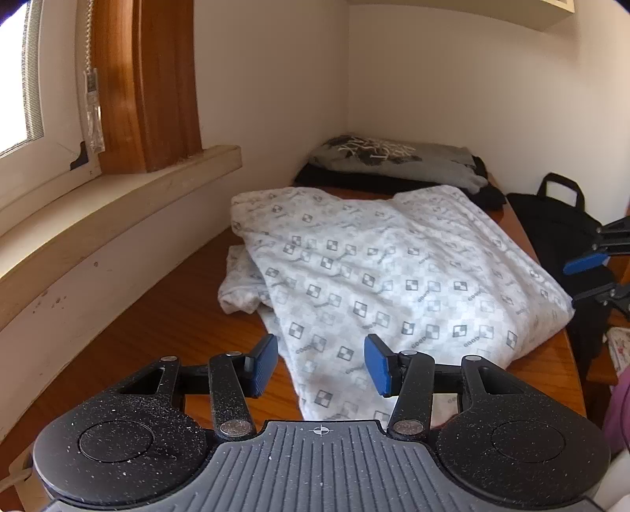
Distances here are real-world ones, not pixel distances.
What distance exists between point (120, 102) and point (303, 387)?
0.960ft

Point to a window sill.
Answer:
[118, 211]

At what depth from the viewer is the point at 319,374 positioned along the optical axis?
16.6 centimetres

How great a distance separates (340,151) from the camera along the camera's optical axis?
1.907 feet

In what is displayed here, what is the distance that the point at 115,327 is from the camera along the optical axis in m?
0.226

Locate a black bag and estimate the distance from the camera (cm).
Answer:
(559,219), 58.6 cm

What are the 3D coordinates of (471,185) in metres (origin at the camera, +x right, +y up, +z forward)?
(0.262, 0.142, 0.452)

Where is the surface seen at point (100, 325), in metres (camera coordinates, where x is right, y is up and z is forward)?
(-0.210, -0.056, 0.216)

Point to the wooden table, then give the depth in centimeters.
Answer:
(166, 327), 23.3 centimeters

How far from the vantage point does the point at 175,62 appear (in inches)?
8.18

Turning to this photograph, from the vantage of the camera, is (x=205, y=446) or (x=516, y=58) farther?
(x=516, y=58)

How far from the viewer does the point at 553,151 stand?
1.880 feet

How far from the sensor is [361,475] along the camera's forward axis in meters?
0.045

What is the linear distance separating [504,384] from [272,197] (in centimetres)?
28.6

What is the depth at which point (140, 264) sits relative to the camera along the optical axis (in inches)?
10.20

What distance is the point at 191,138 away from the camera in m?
0.266

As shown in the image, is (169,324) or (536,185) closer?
(169,324)

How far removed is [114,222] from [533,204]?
867 mm

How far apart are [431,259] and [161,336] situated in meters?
0.238

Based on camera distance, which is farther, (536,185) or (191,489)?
(536,185)
